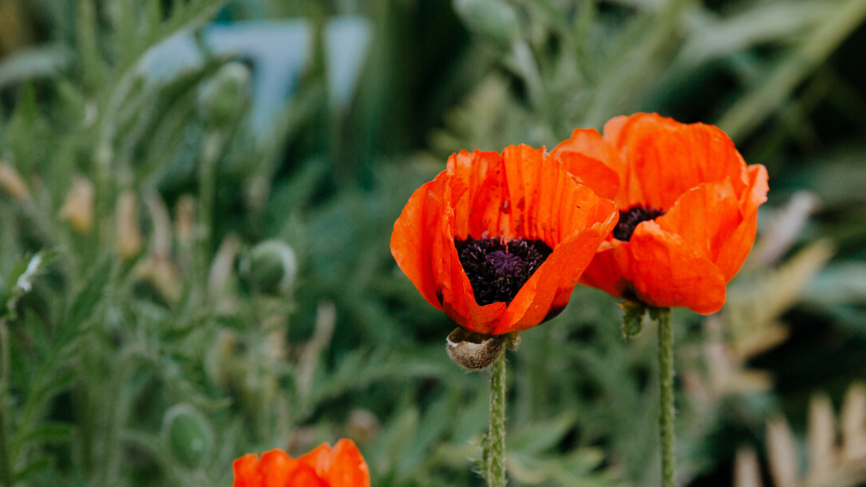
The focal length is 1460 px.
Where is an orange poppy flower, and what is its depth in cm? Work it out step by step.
Position in the image: (500, 238)
Endpoints: (397, 263), (614, 210)
Apparent span = √((614 - 397)² + (263 - 210)²) = 223 px
True span ≈ 8.6 cm
Distance = focal length · true span / apparent span = 1460 · 8.6 / 223 = 56.3 cm
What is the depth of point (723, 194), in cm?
56.0
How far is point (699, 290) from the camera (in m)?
0.56
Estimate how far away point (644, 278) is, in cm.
56.4
